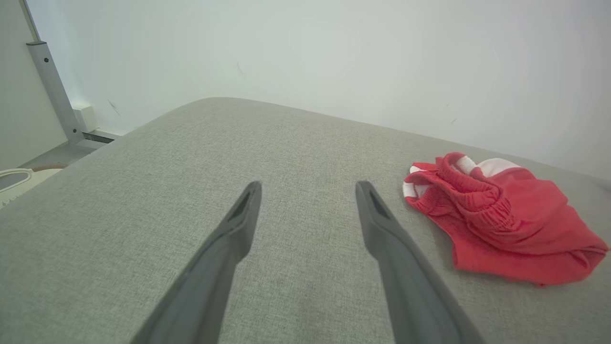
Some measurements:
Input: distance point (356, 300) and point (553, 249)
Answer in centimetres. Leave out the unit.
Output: 18.0
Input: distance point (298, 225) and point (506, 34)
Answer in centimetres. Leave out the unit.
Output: 64.9
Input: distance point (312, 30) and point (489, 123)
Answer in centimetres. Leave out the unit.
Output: 51.8
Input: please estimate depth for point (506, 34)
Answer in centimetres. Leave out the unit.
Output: 48.6
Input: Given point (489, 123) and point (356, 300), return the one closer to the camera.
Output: point (356, 300)
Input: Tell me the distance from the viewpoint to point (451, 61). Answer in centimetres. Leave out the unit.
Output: 53.4
